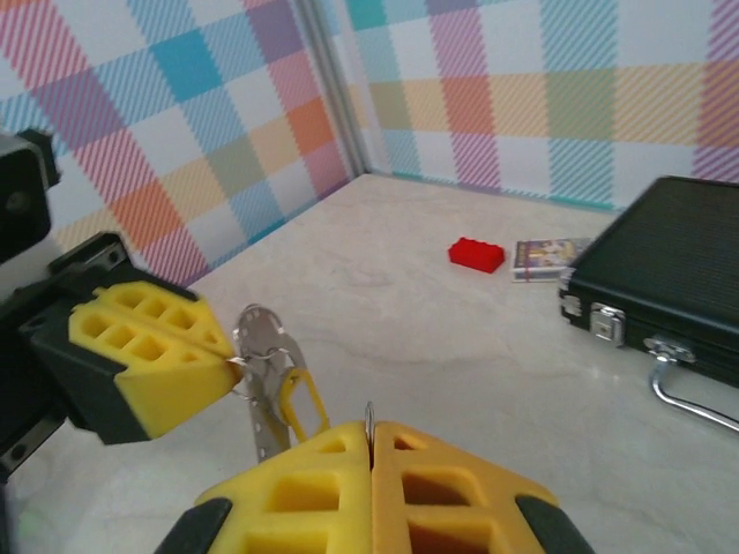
* **distance camera to pixel column 126, row 336:** 6.9 inches
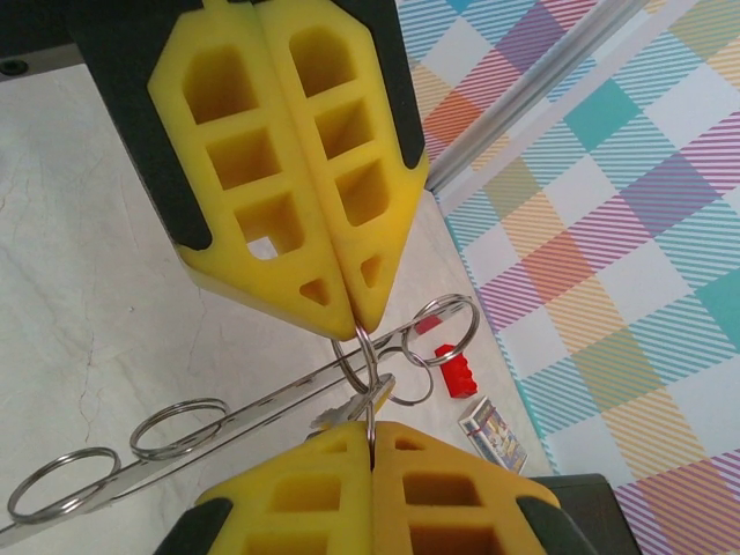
* **distance camera to pixel column 272, row 330:** 16.7 inches
